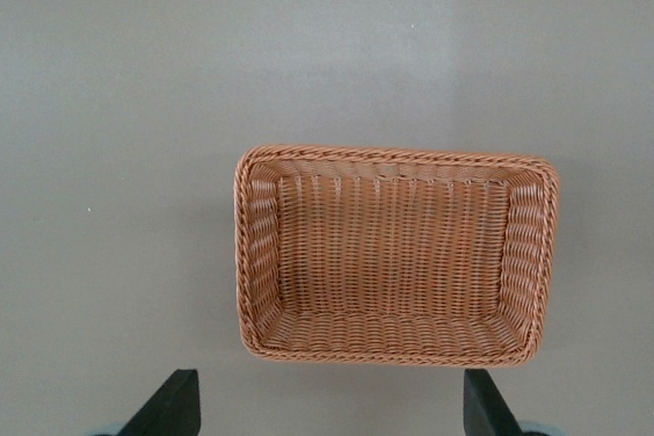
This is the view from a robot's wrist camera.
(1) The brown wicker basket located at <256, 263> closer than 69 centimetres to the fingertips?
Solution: yes
